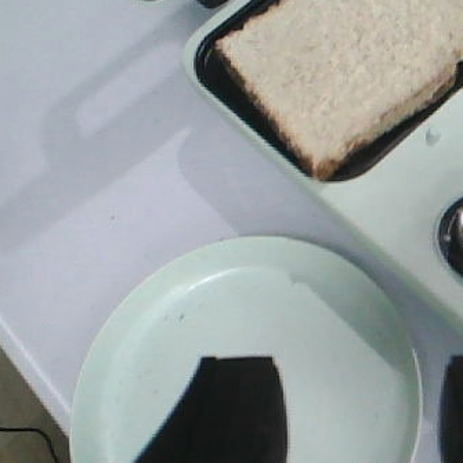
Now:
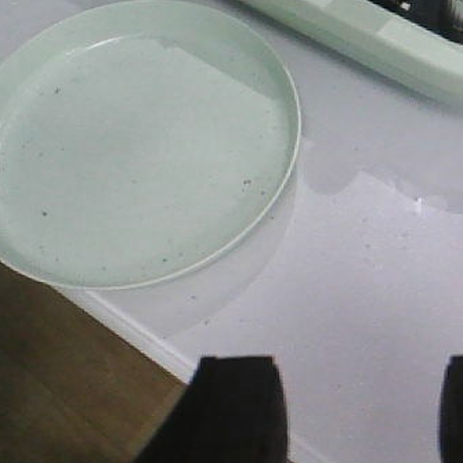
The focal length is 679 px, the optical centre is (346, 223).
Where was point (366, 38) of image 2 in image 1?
out of view
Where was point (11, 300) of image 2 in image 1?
hidden
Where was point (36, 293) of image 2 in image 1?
hidden
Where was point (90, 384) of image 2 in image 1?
hidden
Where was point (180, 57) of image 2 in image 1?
[307, 297]
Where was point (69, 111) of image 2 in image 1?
[190, 342]
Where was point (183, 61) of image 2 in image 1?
[309, 302]
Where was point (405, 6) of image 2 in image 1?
out of view
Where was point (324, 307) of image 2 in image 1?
out of view
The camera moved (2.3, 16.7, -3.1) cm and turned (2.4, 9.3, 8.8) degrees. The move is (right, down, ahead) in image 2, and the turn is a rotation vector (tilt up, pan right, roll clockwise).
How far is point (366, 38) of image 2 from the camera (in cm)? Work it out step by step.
Same point in image 1: out of view, so can't triangulate
Estimated depth ≈ 35.1 cm
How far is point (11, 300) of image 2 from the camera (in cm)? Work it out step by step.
Same point in image 1: hidden, so can't triangulate
Estimated depth ≈ 122.2 cm
